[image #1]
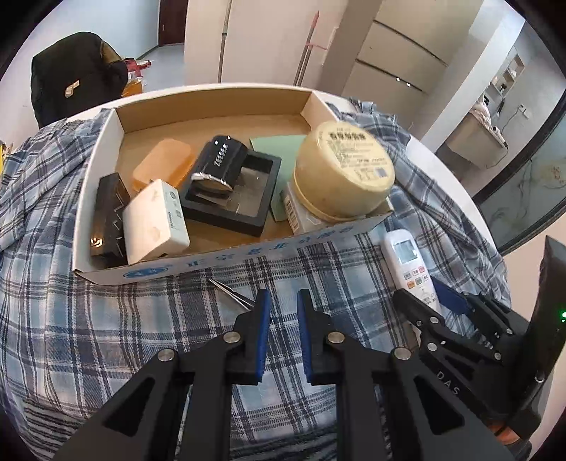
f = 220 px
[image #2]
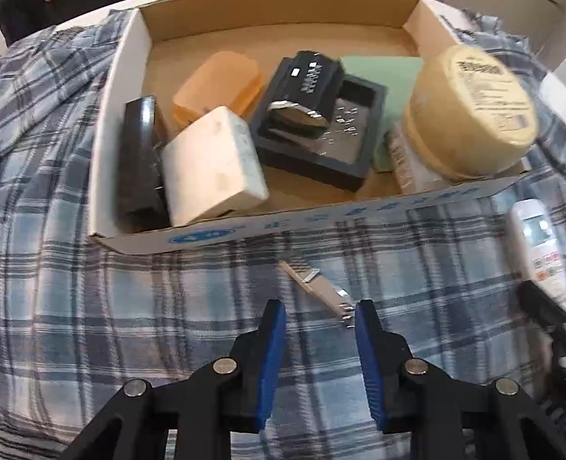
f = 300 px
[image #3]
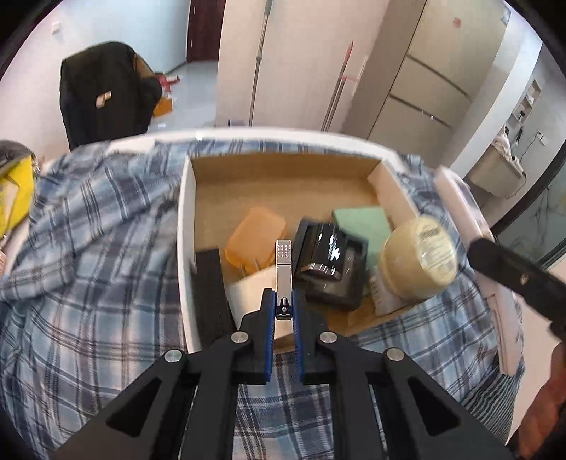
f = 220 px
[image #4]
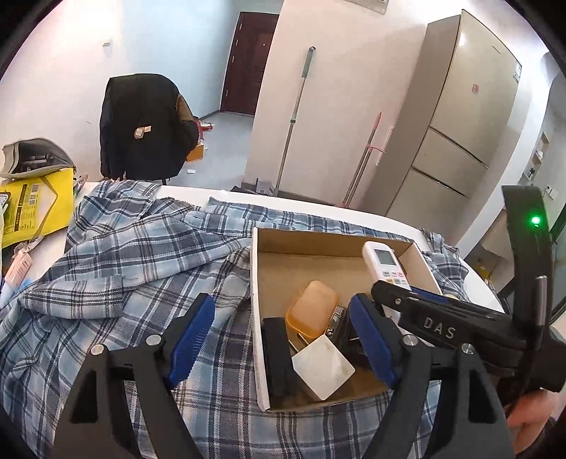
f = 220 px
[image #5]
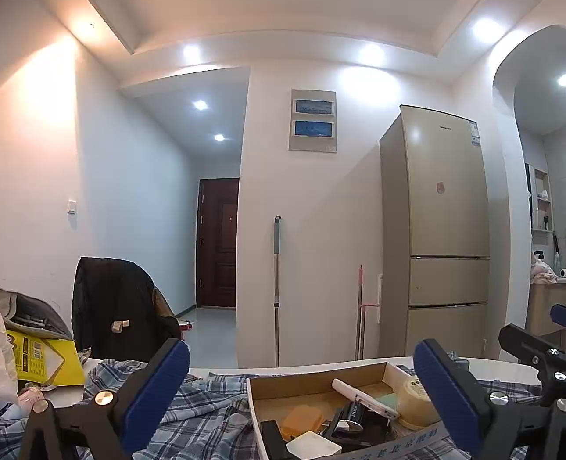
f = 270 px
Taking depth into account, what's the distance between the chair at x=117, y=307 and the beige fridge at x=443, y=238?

172.3 cm

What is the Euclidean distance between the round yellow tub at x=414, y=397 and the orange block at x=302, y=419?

13.9 cm

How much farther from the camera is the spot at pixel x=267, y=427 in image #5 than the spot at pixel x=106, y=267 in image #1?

12.6 cm

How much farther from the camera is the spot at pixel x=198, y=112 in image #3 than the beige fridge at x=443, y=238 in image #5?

51.3 cm

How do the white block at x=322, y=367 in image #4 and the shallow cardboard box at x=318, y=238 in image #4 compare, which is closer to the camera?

The white block

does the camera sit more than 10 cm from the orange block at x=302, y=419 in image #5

Yes

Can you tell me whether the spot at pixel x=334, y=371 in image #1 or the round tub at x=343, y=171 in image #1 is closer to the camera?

The spot at pixel x=334, y=371 in image #1

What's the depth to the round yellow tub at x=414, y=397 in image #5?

22.7 cm

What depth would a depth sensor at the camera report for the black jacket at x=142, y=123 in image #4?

89.4 cm

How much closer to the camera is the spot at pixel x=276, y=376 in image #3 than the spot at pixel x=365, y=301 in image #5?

148.9 cm

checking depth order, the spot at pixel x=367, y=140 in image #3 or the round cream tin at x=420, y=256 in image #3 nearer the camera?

The round cream tin at x=420, y=256 in image #3

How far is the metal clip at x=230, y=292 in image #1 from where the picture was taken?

14.2 cm

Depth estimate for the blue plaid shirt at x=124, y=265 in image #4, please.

19.4 cm

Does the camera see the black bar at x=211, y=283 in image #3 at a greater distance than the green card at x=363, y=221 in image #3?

No

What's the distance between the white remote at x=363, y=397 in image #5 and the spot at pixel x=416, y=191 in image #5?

116.9 cm

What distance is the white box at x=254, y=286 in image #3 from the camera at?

15.1 cm

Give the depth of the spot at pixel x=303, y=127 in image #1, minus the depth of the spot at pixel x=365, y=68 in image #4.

-75.4 cm

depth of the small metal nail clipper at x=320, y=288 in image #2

15.1 cm

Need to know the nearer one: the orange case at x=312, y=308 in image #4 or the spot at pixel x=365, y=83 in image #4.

The orange case at x=312, y=308 in image #4

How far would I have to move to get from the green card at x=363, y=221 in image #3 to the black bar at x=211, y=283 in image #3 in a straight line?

17.1 cm

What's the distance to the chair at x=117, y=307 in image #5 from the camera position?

118.6 cm

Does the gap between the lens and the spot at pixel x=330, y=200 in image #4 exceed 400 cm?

No

